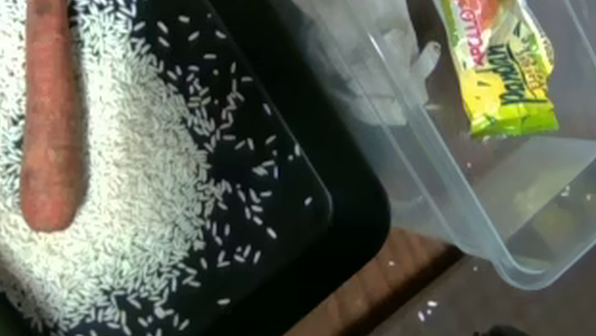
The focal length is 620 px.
estimated 3D distance, the surface at (522, 123) to the surface at (100, 308) = 249 millimetres
less depth (the surface at (522, 123) vs the surface at (123, 304)) = The surface at (123, 304)
point-to-point distance the surface at (412, 212)–the surface at (273, 240) = 73 millimetres
